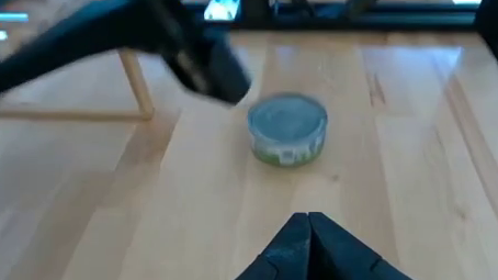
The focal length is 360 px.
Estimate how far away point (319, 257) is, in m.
0.086
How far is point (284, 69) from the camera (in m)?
0.497
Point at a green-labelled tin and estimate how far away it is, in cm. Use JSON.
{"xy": [289, 120], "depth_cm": 37.2}
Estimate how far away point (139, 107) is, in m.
0.418
